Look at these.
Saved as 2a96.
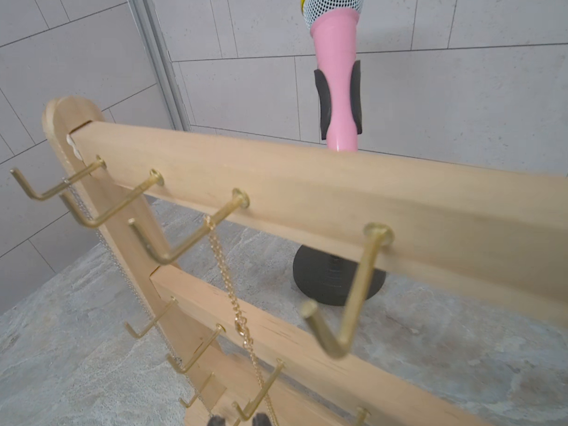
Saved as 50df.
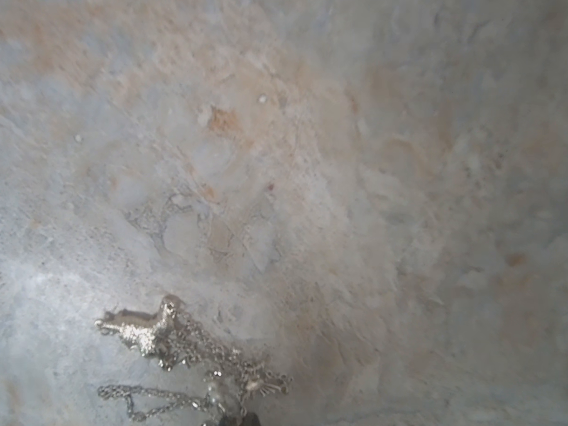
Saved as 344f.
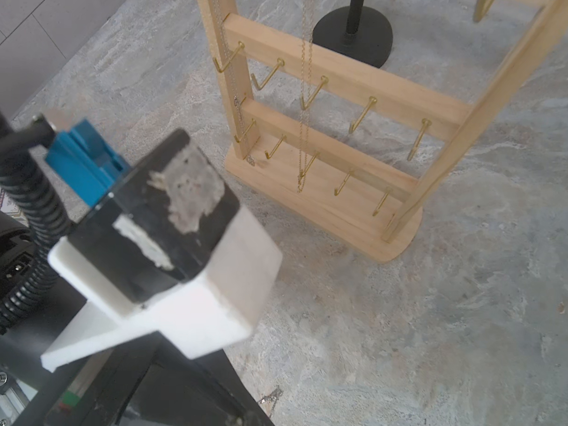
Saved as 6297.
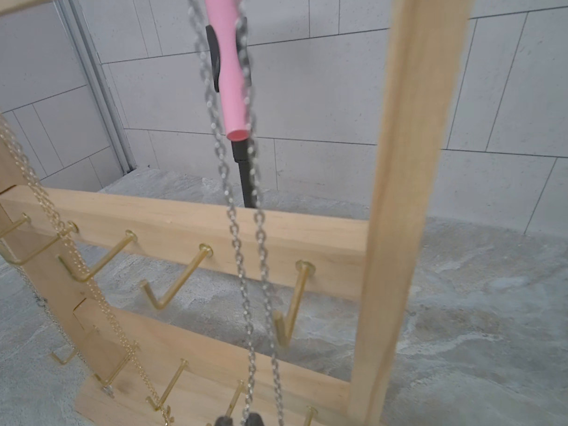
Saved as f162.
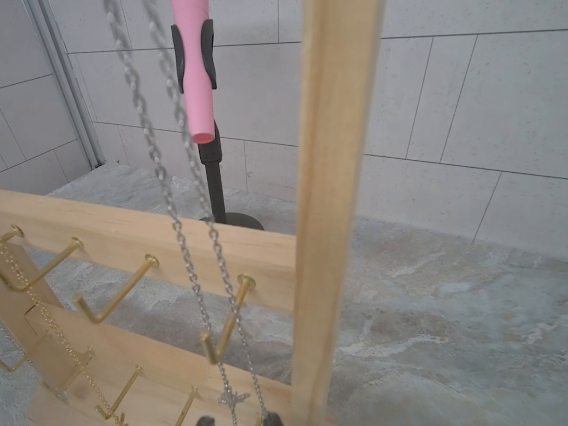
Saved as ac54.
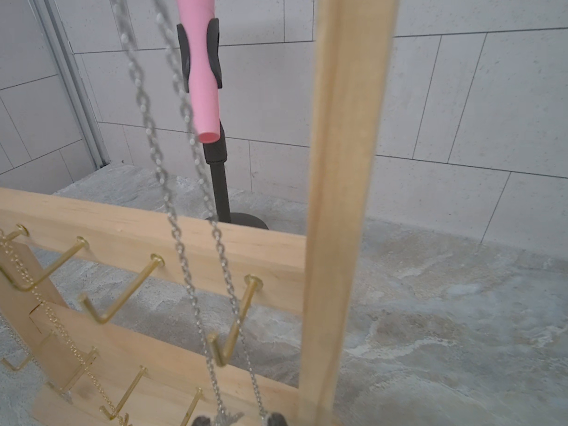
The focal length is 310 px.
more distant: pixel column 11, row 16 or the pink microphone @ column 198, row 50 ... Pixel column 11, row 16
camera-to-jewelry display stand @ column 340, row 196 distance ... 70 millimeters
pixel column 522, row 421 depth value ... 239 millimeters
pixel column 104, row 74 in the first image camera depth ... 574 millimeters
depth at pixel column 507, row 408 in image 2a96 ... 286 millimeters
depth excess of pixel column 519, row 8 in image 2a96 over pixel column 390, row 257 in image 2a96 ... 268 millimeters
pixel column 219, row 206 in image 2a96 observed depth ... 104 millimeters
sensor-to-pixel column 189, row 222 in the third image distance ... 77 millimeters
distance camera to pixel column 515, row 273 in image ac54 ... 360 millimeters
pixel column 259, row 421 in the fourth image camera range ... 84 millimeters
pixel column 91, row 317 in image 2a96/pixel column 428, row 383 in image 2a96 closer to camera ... Pixel column 428, row 383 in image 2a96
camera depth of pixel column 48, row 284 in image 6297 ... 188 millimeters
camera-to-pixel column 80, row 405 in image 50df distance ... 89 millimeters
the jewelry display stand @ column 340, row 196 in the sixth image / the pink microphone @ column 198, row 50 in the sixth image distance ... 248 millimeters
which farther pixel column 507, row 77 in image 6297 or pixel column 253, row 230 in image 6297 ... Pixel column 507, row 77 in image 6297
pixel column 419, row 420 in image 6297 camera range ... 229 millimeters
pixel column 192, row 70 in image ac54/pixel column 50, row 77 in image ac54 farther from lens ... Pixel column 50, row 77 in image ac54
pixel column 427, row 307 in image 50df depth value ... 102 millimeters
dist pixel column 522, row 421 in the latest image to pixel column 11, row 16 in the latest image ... 849 millimeters
